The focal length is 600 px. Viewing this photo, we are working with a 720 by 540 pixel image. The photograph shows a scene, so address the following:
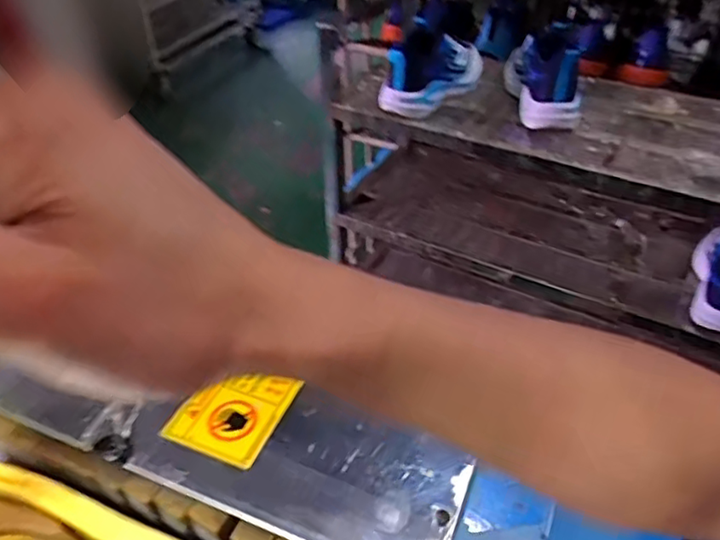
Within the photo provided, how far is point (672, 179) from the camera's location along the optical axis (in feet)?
2.416

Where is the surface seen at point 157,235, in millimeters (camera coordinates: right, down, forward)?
(-47, -8, 139)

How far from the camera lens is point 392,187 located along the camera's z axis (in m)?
1.234

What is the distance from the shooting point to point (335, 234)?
3.631 feet

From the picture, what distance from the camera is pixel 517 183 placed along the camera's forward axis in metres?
1.067

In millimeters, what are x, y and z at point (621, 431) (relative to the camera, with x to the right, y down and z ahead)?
(94, 58, 215)

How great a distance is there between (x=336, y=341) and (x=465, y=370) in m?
0.048

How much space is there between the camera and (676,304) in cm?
87.0

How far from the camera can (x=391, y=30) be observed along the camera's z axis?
121.8 cm

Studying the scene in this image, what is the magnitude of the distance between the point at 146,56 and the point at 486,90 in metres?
2.072

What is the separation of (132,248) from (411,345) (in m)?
0.084

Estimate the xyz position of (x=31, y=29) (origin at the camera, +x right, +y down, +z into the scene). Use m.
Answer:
(-1.350, -0.991, 2.463)

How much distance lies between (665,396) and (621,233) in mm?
847

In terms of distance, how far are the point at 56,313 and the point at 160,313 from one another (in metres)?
0.022

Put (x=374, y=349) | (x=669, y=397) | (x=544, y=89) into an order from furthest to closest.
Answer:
(x=544, y=89), (x=669, y=397), (x=374, y=349)

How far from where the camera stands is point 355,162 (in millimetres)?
1422

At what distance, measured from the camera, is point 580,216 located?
1.041 meters

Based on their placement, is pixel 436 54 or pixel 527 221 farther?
pixel 527 221

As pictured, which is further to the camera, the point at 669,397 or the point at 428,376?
the point at 669,397

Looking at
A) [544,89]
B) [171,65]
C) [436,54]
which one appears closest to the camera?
[544,89]

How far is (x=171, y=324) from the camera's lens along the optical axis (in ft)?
0.456

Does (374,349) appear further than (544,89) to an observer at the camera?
No

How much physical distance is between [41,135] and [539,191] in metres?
1.009
